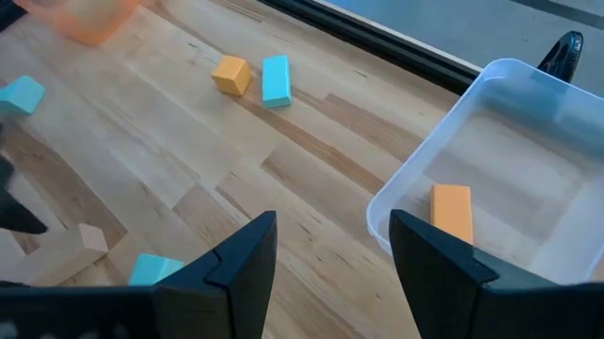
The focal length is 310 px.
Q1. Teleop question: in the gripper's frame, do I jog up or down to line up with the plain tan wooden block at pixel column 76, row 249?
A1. down

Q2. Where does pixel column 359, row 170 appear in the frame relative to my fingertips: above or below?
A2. above

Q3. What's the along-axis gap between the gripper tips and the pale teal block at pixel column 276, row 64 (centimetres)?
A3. 27.9 centimetres

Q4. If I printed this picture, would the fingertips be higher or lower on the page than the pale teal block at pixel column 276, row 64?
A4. lower

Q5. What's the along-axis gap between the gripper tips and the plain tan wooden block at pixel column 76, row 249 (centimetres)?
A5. 14.4 centimetres

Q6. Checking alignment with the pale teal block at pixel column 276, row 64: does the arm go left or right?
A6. left

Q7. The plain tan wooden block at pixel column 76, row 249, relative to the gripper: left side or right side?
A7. left

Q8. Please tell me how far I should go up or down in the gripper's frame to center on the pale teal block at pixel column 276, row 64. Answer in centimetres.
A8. up by 4.7 centimetres

